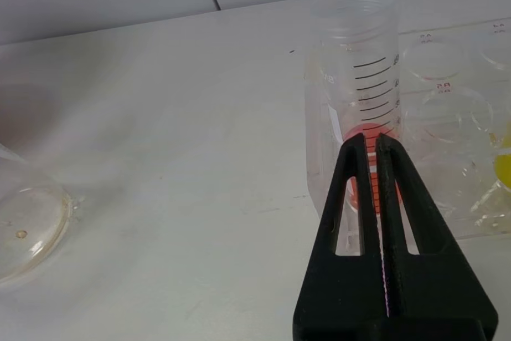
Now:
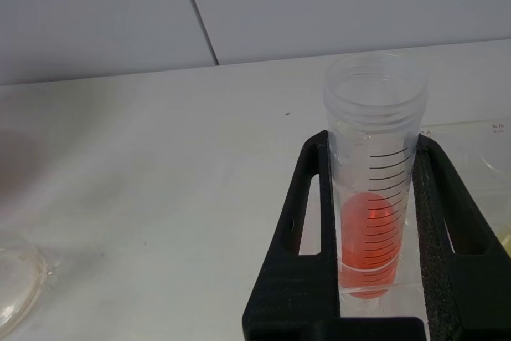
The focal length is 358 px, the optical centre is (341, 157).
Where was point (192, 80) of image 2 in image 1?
[195, 26]
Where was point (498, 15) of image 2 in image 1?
out of view
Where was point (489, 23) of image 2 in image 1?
out of view
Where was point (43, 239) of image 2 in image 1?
[65, 179]
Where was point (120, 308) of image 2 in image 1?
[142, 234]
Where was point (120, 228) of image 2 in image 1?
[136, 165]
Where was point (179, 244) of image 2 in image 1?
[193, 176]
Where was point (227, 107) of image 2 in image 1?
[231, 50]
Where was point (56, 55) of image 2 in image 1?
[58, 8]
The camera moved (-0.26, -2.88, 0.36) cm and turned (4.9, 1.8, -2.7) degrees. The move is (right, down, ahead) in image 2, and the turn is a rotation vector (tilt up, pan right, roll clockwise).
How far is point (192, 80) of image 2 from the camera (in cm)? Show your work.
Match in image 1: (195, 26)
Lens distortion: small
Corrected for the turn = (195, 26) rotated by (-4.9, -1.8, 2.7) degrees = (192, 51)
Disparity in y = 51 - 80 = -29 px
Pixels from centre = 51 - 157 = -106 px
Depth = (focal length * move down - pixels from centre * move ahead) / disparity = (358 * (-2.88) - (-106) * 0.36) / (-29) = (-1031.04 - (-38.16)) / (-29) = -992.88 / (-29) = 34.2 cm
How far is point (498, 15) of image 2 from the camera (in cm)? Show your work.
Match in image 1: out of view, so can't triangulate
Estimated depth ≈ 35.1 cm
